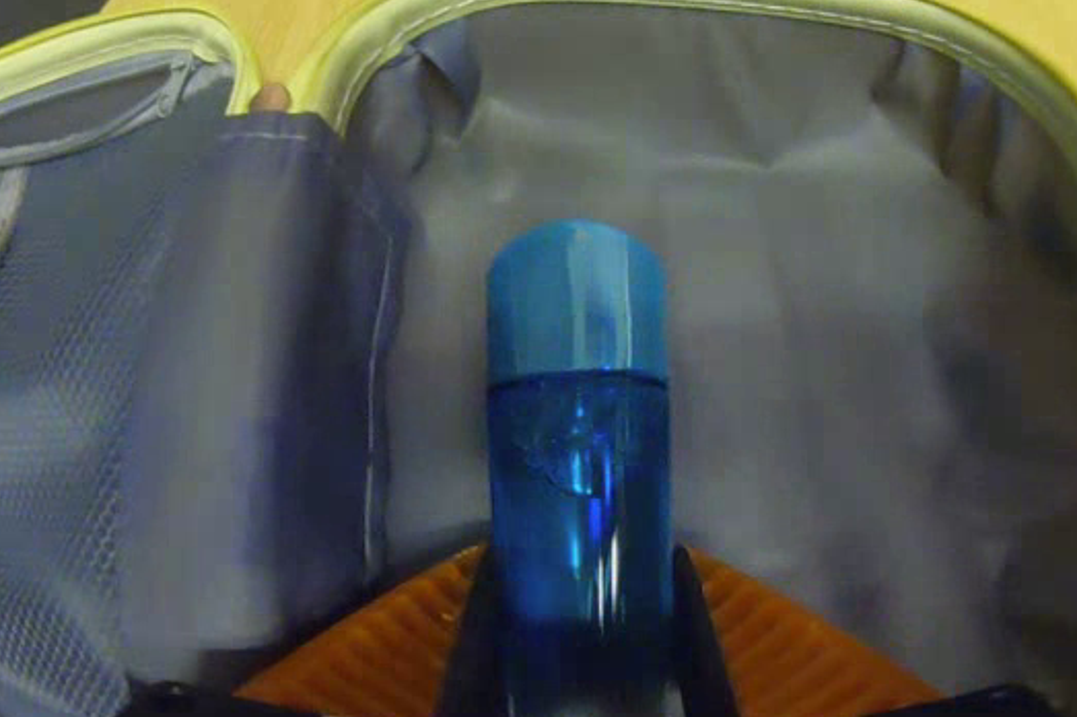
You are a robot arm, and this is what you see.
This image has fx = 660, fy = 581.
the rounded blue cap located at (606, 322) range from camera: 6 inches
